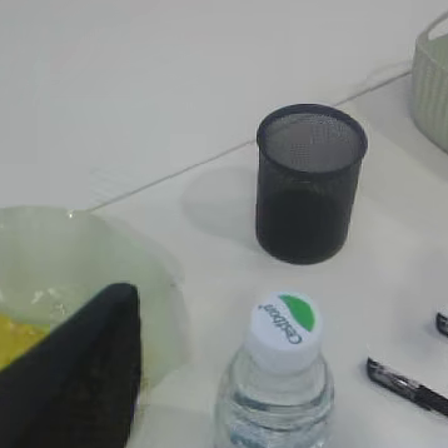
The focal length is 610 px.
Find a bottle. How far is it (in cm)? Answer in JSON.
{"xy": [274, 391], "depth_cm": 26.4}
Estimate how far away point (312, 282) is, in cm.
48.5
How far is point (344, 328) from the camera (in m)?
0.457
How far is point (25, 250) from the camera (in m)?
0.446
